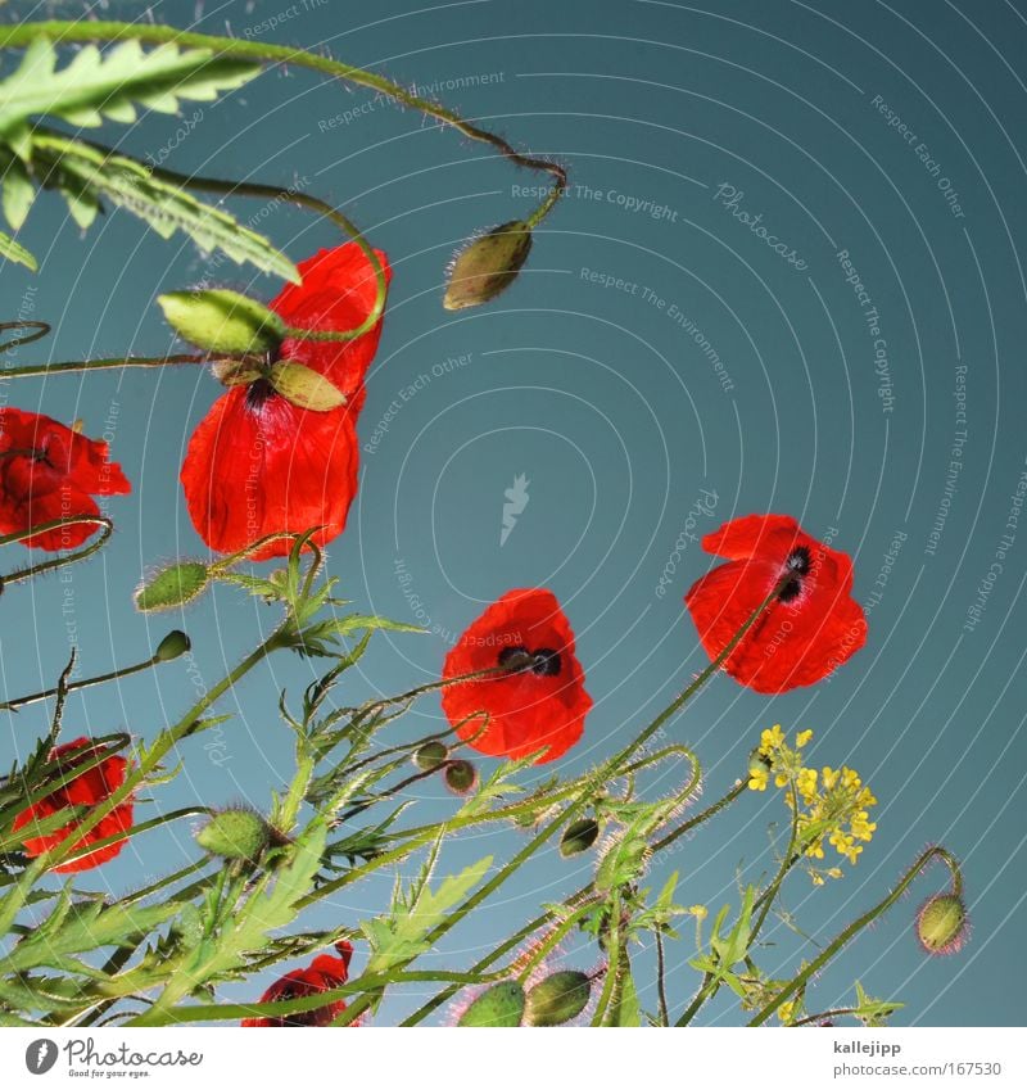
> How long is the green seed pod at (222, 321) from one end to the other in inches?
It measures roughly 1.1 in.
> Can I get the width of the green seed pod at (222, 321) in inches?
Looks like 0.5 in.
> Figure out whether the red poppy flower at (284, 438) or the serrated leaf at (150, 202) is nearer the camera.
It's the serrated leaf.
> how long the red poppy flower at (284, 438) is in inches?
Approximately 2.9 in.
